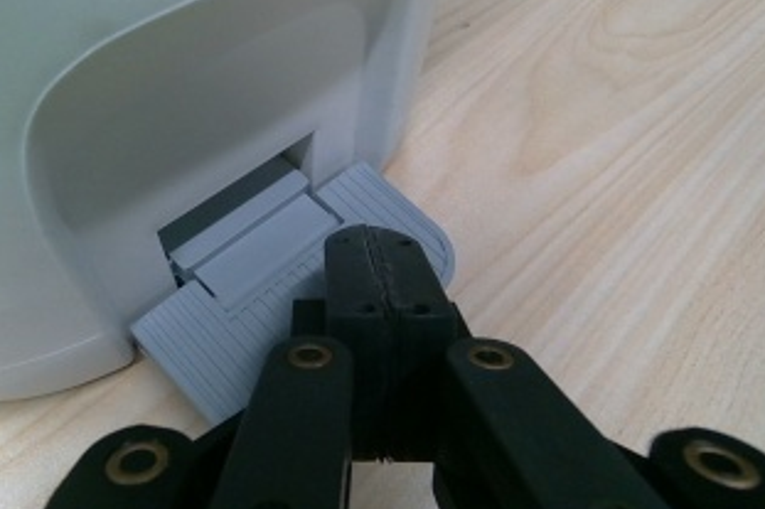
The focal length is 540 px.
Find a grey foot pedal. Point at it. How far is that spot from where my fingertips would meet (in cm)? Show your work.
Where the fingertips would meet: at (368, 284), depth ~ 11.4 cm
Grey foot pedal: at (247, 261), depth ~ 11.7 cm
Forward = object depth - fingertip depth = 11.7 - 11.4 = 0.3 cm
Right of the fingertips ~ -2.6 cm
Down from the fingertips ~ -0.5 cm
Straight-line distance = sqrt(forward**2 + right**2 + down**2) = sqrt(0.3**2 + (-2.6)**2 + (-0.5)**2) = 2.7 cm
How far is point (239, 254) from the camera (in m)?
0.12
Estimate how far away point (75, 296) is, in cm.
8.6
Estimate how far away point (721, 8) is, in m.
0.21
